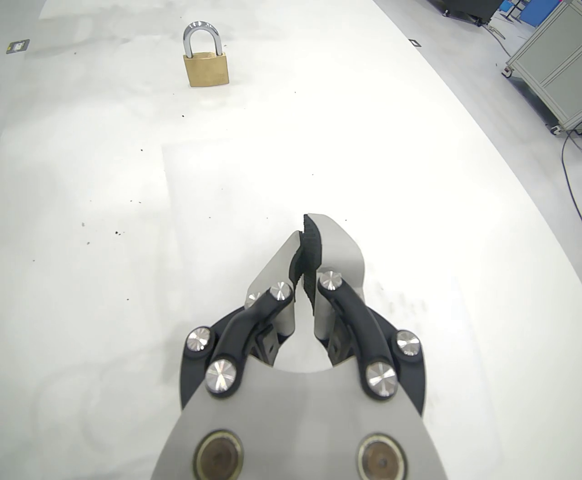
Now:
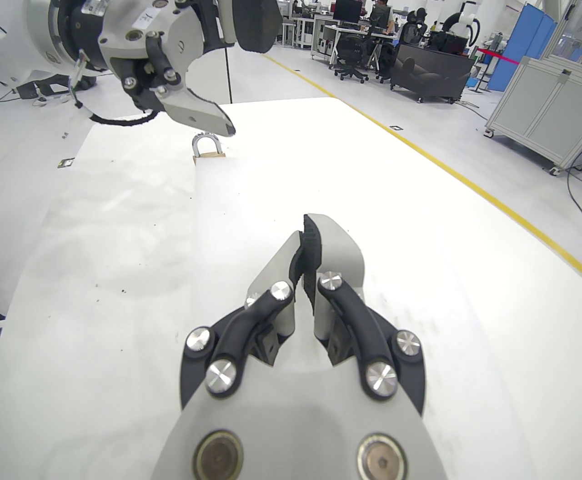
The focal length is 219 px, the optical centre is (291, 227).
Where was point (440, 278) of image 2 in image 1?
[447, 242]
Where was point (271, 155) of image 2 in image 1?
[282, 65]
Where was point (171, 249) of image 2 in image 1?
[167, 184]
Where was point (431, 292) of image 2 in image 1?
[436, 255]
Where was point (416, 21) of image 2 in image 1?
out of view
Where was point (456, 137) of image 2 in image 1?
[474, 68]
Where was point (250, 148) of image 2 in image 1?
[255, 51]
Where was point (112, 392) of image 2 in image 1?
[125, 339]
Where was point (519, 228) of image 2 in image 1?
[526, 199]
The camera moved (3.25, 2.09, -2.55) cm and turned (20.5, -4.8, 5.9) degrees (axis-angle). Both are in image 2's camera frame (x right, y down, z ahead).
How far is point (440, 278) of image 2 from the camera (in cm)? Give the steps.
Same point in image 1: (447, 242)
Lens distortion: small
Without the rotation = (447, 242) rotated by (-20.5, 4.8, -5.9) degrees = (497, 310)
Parallax in x = 497 - 440 = 57 px
Pixels from centre = 497 - 291 = 206 px
Depth = (focal length * move right - pixels from centre * move ahead) / parallax = (219 * 3.25 - 206 * (-2.55)) / 57 = (711.75 - (-525.3)) / 57 = 1237.05 / 57 = 21.7 cm
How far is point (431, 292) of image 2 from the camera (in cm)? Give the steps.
Same point in image 1: (436, 255)
Lens distortion: small
Without the rotation = (436, 255) rotated by (-20.5, 4.8, -5.9) degrees = (490, 327)
Parallax in x = 490 - 431 = 59 px
Pixels from centre = 490 - 291 = 199 px
Depth = (focal length * move right - pixels from centre * move ahead) / parallax = (219 * 3.25 - 199 * (-2.55)) / 59 = (711.75 - (-507.45)) / 59 = 1219.2 / 59 = 20.7 cm
